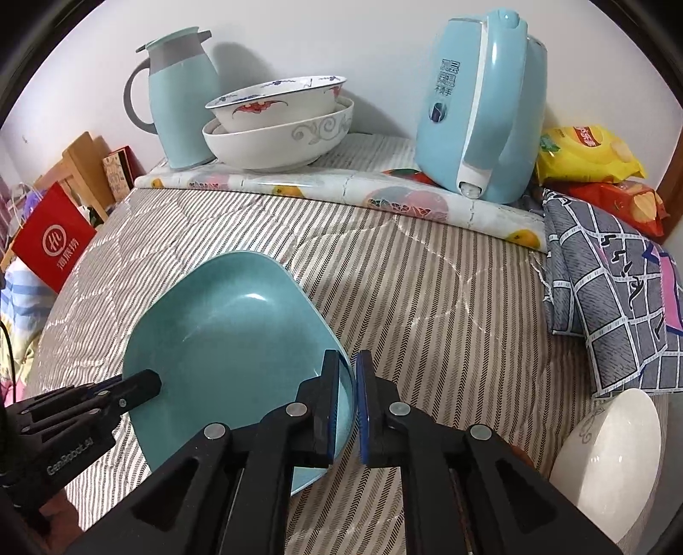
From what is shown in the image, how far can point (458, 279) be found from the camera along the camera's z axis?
209mm

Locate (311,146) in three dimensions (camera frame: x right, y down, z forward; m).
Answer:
(-0.036, -0.152, 0.245)

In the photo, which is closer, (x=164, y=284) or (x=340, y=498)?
(x=340, y=498)

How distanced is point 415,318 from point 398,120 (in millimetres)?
318

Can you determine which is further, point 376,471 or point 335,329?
point 335,329

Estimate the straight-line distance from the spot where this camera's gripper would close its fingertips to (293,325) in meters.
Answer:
0.047

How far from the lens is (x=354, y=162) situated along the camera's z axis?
0.307 metres

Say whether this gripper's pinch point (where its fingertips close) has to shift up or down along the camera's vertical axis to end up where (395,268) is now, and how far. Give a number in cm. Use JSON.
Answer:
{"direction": "up", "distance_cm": 5.5}

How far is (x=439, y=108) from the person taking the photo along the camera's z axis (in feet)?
0.665

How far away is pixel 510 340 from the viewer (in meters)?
0.177

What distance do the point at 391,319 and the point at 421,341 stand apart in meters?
0.028

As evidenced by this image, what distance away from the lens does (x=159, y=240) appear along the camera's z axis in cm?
26.0

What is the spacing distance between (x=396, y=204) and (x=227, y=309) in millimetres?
172

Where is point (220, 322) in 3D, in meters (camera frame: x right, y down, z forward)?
(-0.083, 0.021, 0.159)

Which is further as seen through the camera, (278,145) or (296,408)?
(278,145)

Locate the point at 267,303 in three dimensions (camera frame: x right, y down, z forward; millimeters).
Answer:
(-52, 9, 167)

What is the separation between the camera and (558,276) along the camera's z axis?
17.1 cm

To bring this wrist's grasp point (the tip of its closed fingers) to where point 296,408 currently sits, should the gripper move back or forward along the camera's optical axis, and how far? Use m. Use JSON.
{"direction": "back", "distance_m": 0.057}

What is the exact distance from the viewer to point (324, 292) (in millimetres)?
208

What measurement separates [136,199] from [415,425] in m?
0.496

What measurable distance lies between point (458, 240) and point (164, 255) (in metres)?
0.314

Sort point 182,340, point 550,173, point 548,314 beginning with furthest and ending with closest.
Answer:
point 550,173, point 548,314, point 182,340

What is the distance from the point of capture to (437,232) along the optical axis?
9.32 inches

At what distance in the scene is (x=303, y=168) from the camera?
283mm

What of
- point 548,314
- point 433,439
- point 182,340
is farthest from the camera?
point 548,314

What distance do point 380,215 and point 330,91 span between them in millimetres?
155

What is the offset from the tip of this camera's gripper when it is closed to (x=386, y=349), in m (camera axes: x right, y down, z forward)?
(0.027, 0.005, 0.051)
